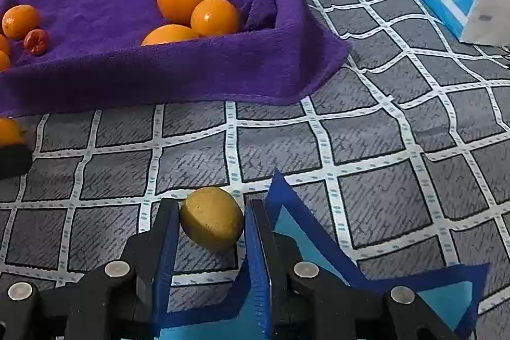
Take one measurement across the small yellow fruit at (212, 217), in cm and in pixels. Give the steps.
Real size ≈ 2.2 cm
Edges: (197, 244), (227, 192)
Size in the image = √((227 − 197)² + (244 − 192)²) = 60 px
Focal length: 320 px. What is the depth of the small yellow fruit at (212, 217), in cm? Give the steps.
Depth = focal length × real size ÷ size in the image = 320 × 2.2 ÷ 60 = 11.7 cm
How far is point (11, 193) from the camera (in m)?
0.163
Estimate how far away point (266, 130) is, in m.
0.159
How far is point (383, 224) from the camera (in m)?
0.116
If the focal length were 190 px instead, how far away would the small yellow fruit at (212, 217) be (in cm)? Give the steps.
Depth = focal length × real size ÷ size in the image = 190 × 2.2 ÷ 60 = 7.0 cm
